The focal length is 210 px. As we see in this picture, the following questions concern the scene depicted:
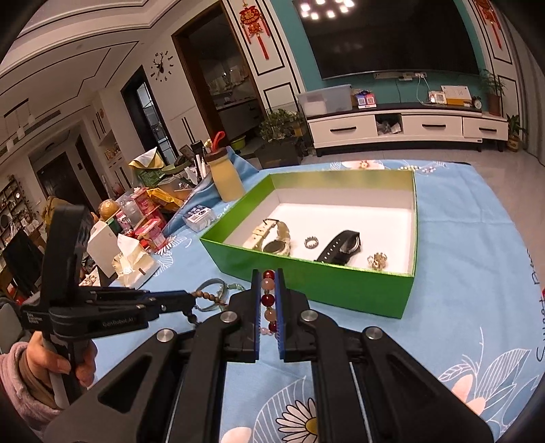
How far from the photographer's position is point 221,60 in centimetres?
321.4

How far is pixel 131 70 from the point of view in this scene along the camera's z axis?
7.578 feet

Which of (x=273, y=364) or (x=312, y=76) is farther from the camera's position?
(x=312, y=76)

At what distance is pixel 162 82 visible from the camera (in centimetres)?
227.8

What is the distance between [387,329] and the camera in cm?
16.9

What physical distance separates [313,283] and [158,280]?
30.9 centimetres

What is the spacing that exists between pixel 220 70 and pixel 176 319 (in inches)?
179.65

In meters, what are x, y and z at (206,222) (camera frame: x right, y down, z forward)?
(-0.145, 0.002, 0.472)

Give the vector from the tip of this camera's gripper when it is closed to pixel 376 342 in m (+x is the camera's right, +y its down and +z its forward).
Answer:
(0.037, 0.006, -0.071)

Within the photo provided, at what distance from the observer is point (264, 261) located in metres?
0.229

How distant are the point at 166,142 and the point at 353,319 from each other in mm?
4303

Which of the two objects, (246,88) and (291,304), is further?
(246,88)

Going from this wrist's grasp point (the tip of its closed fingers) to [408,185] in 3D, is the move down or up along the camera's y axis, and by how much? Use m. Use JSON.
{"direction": "up", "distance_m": 0.093}

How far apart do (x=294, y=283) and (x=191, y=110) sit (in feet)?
9.604

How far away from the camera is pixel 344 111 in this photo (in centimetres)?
150.5

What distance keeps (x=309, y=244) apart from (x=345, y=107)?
5.456 feet

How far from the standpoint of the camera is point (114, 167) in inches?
131.23

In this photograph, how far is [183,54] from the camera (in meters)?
1.926

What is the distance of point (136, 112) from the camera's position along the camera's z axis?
301.3 cm

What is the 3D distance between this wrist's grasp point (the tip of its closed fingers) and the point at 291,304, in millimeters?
41

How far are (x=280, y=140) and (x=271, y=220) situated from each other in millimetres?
1827

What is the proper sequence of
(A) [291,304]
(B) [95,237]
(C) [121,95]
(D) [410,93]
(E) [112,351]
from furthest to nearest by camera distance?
1. (C) [121,95]
2. (D) [410,93]
3. (B) [95,237]
4. (E) [112,351]
5. (A) [291,304]

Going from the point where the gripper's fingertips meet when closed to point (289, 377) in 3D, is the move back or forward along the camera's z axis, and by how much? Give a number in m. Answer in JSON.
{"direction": "forward", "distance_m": 0.034}

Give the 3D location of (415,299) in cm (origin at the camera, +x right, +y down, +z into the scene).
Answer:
(16.2, 8.6, 18.0)

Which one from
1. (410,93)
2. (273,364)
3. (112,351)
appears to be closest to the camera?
(273,364)

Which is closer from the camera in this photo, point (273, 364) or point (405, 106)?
point (273, 364)

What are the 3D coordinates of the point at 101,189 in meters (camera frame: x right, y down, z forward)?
(-3.852, -0.748, 3.634)
